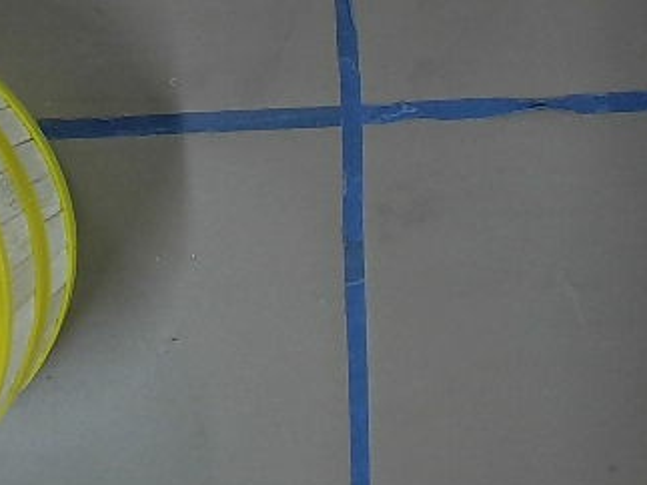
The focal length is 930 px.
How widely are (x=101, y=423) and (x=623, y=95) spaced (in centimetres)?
30.8

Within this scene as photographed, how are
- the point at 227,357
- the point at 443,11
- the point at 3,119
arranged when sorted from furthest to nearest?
the point at 227,357 → the point at 443,11 → the point at 3,119

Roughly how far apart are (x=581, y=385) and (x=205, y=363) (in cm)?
19.3

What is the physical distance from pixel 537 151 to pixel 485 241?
5.1 centimetres

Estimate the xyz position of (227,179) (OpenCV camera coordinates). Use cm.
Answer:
(-4.7, -3.1, 45.6)

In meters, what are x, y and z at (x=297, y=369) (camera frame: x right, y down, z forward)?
(-0.013, 0.065, 0.477)

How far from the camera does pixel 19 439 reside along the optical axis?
47.9 centimetres

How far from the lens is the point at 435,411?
0.484 m

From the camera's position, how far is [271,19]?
0.442 meters

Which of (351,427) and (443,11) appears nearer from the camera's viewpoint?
(443,11)

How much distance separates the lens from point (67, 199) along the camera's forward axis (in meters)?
0.447

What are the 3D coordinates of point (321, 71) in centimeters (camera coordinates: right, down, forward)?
(-0.1, -8.2, 44.7)

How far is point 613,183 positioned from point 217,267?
200 millimetres

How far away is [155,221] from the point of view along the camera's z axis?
1.506 feet

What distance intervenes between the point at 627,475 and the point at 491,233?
15.2cm

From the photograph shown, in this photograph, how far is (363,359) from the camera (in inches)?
18.79

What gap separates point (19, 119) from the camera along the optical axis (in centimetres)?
42.7

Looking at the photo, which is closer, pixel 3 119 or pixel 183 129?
pixel 3 119

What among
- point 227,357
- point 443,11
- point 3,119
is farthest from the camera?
point 227,357

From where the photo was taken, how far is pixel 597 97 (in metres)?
0.453

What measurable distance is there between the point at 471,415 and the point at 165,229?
0.184 m

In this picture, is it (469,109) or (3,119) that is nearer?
(3,119)

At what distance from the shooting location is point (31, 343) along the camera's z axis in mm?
397
